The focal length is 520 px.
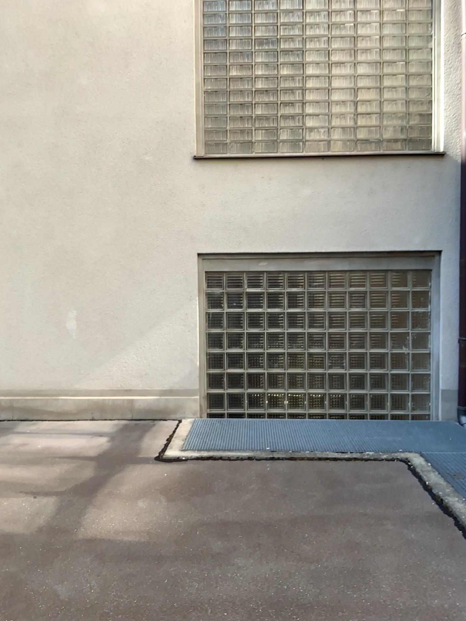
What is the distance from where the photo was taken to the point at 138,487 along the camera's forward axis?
139 inches

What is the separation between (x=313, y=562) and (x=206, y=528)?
67 cm

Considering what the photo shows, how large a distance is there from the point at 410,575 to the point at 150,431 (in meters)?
2.84

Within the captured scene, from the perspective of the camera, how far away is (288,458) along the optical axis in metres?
4.11

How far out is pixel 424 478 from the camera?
143 inches

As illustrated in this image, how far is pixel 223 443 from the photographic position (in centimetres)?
445

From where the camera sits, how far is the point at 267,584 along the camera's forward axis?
239 cm

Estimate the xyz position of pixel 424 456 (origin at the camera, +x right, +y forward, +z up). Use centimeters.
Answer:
(149, 406, -115)

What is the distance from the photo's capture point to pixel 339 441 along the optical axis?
14.6 ft

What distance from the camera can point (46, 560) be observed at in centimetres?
263

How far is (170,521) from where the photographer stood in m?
3.04

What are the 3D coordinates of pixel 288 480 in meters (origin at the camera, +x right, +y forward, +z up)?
(0.38, 3.66, -1.20)

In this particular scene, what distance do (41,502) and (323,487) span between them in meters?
1.83

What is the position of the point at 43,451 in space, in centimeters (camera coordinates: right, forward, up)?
(-156, 427, -117)

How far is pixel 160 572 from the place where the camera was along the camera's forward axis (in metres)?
2.51
